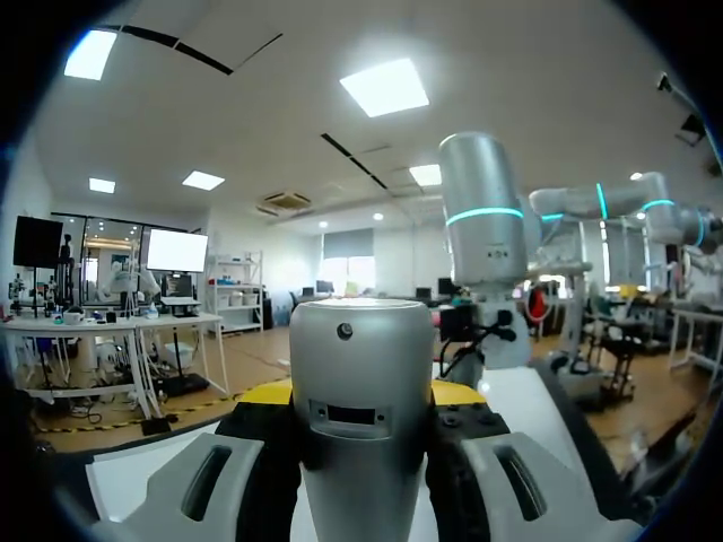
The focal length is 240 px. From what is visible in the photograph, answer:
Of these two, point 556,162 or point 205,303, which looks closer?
point 556,162

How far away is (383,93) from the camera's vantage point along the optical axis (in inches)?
60.33

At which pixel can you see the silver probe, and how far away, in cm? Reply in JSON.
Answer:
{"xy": [363, 372], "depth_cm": 6.7}

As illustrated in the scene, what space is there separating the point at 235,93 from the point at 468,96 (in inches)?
80.47

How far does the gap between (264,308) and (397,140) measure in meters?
4.30

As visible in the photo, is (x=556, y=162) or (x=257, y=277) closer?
(x=556, y=162)

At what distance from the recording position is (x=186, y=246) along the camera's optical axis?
5.666 ft

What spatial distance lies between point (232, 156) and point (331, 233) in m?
3.54

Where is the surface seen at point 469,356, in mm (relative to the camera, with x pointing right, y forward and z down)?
(113, 238, 85)

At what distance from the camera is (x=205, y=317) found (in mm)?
1667

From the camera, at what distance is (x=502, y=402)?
1.370ft

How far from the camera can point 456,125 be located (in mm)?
1986

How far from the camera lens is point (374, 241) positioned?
5.45 metres

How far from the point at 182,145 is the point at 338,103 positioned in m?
1.93

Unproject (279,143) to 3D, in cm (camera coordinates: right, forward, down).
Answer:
(-101.2, 232.5, -157.1)

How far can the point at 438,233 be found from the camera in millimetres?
4977

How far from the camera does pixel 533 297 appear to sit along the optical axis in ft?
11.33

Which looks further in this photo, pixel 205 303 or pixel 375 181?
pixel 205 303
